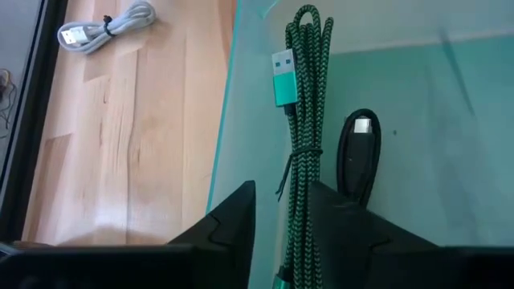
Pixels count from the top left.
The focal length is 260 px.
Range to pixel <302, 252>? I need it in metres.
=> The z-distance from the camera to pixel <302, 252> is 0.123 m.
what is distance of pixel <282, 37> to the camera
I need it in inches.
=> From the lens, pixel <282, 37> is about 7.2 in away.
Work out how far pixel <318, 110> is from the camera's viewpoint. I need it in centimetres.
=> Pixel <318, 110> appears at a camera distance of 12.8 cm.
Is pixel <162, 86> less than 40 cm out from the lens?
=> yes
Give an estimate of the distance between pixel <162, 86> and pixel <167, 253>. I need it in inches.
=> The distance from pixel <162, 86> to pixel <167, 253> is 8.1 in.
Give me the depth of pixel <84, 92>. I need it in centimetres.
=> Pixel <84, 92> lies at roughly 26.0 cm from the camera.
